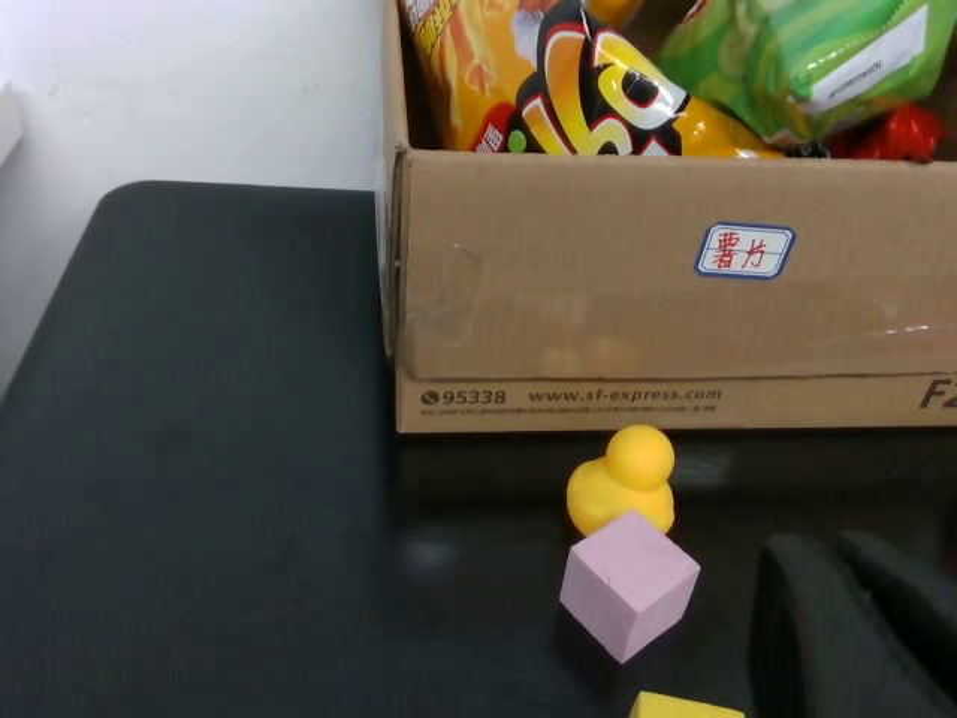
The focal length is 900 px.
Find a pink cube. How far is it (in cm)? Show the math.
Position in the image: (630, 579)
Edge pixels: (584, 539), (671, 626)
Size in the image = √((671 - 584)² + (626 - 539)²) = 123 px
Real size ≈ 5.0 cm
Distance from the camera = focal length · real size / size in the image = 900 · 5.0 / 123 = 36.6 cm
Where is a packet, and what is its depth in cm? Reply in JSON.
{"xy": [530, 75], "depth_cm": 38.2}
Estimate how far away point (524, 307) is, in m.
0.389
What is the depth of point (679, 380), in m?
0.435
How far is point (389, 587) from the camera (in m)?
0.377
